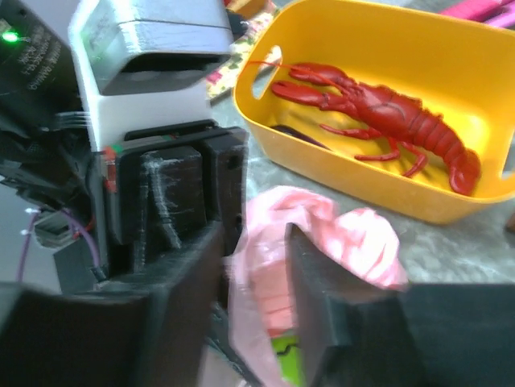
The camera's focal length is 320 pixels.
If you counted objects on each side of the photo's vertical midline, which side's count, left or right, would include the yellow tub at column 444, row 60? right
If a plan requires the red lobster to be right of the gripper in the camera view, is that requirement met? yes
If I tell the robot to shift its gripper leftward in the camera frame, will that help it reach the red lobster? no
